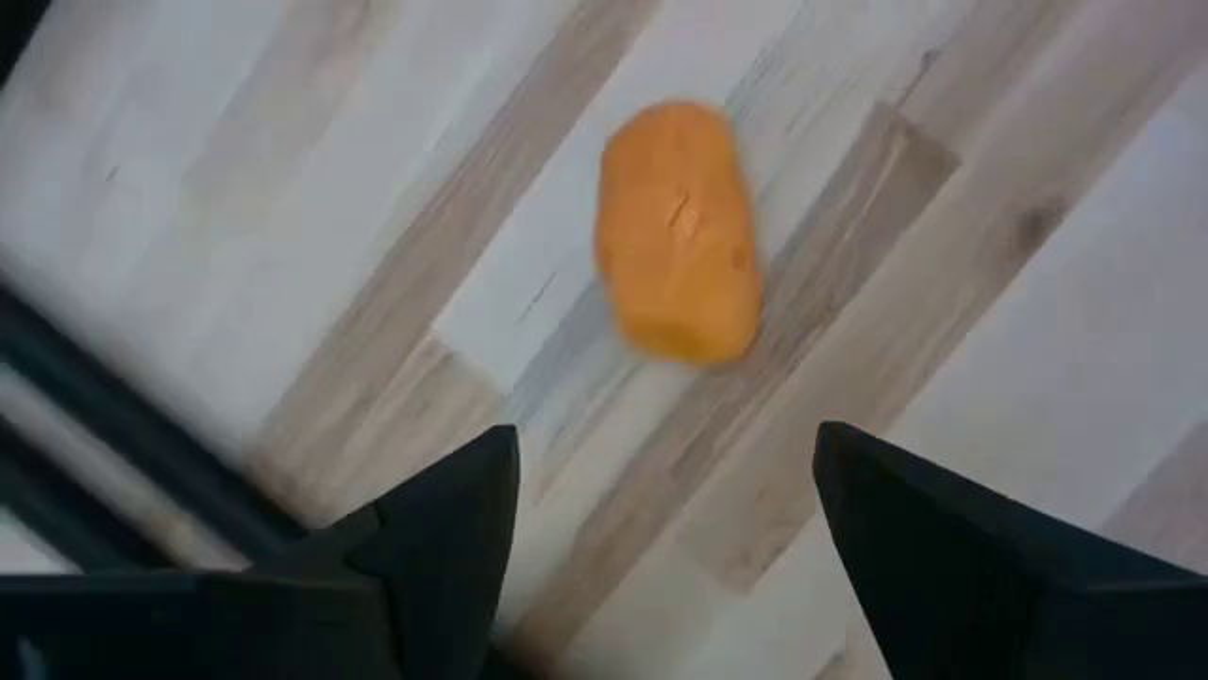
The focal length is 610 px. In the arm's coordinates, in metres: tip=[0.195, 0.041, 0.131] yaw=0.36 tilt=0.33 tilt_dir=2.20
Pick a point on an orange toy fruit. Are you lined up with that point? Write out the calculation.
Orange toy fruit: pixel (676, 261)
Where the gripper would land: (667, 380)
Gap right in the picture ≈ 0.003 m
Gap up in the picture ≈ 0.044 m
Picture right, in the arm's axes = (cos(yaw), sin(yaw)) = (cos(0.36), sin(0.36)) = (0.936, 0.352)
Picture up, in the arm's axes = (-sin(yaw), cos(yaw)) = (-0.352, 0.936)
Move = gap right · picture right + gap up · picture up = 0.003 · (0.936, 0.352) + 0.044 · (-0.352, 0.936) = (-0.013, 0.042) m
New position = tip + move = (0.195, 0.041) + (-0.013, 0.042) = (0.182, 0.083) m
Distance to move = √((-0.013)² + 0.042²) = 0.044 m
Lined up (within 0.02 m)? 0.044 ≥ 0.02, so no
